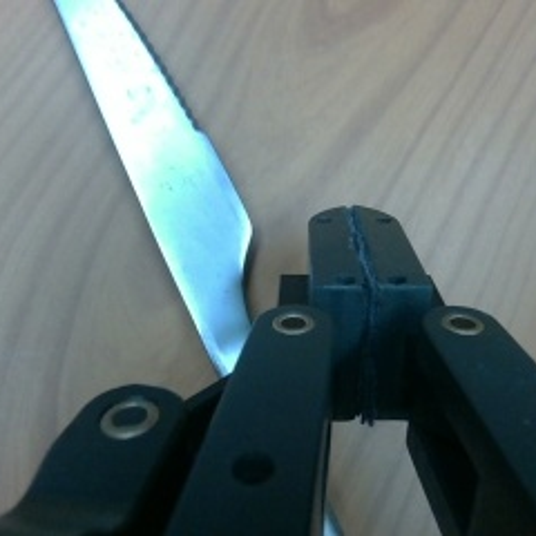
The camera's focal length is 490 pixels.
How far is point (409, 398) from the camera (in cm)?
8.1
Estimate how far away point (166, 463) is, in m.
0.055
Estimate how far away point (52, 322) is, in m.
0.108
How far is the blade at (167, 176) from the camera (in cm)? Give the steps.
Actual size ≈ 2.2 cm
Edges: (134, 191), (218, 154)
Apparent size = sqrt((218 - 134)^2 + (191 - 154)^2) = 92 px
Distance = focal length * actual size / apparent size = 490 * 2.2 / 92 = 11.7 cm
